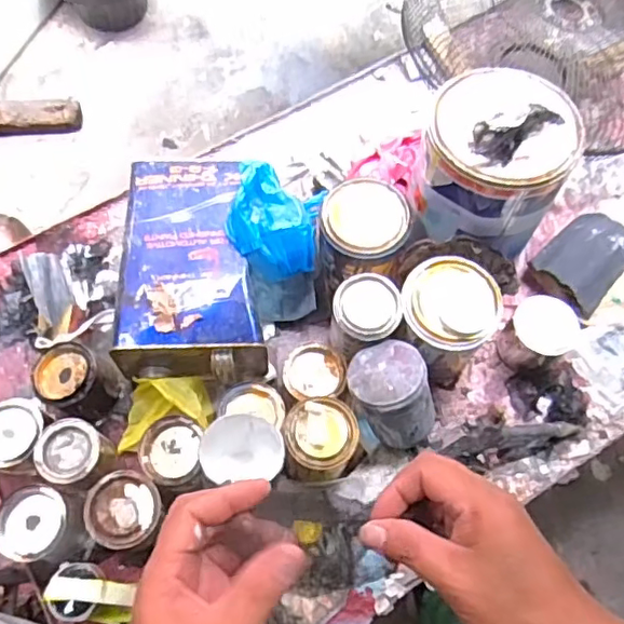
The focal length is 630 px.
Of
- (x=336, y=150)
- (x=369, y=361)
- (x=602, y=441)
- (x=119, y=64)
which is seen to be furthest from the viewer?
(x=119, y=64)

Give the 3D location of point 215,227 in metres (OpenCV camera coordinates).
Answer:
(-0.110, -0.096, 0.706)

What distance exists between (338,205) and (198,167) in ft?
0.595

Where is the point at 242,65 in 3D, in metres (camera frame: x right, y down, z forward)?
(-0.212, -0.749, 1.880)

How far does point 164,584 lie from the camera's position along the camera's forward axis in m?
0.313

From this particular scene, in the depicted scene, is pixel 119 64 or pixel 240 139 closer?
pixel 240 139

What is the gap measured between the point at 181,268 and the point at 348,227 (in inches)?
7.50

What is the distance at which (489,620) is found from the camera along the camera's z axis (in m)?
0.327

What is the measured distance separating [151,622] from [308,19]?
197.7 centimetres

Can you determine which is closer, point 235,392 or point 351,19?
point 235,392

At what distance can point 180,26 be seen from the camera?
77.27 inches

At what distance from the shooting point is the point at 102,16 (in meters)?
1.904

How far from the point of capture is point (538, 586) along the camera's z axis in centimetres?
32.3

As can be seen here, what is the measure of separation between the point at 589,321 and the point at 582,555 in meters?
0.806

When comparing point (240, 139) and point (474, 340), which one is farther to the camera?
point (240, 139)

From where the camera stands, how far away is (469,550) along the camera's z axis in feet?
1.102

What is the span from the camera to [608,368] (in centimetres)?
76.1

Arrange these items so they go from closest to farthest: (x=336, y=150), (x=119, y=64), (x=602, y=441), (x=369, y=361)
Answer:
(x=369, y=361) → (x=602, y=441) → (x=336, y=150) → (x=119, y=64)

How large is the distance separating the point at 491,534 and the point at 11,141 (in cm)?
180.8

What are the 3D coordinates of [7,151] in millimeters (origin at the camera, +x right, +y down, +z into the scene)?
(-857, -450, 1734)

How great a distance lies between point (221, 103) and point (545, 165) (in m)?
1.365

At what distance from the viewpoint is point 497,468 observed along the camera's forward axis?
2.416 ft

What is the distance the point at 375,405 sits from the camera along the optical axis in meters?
0.619
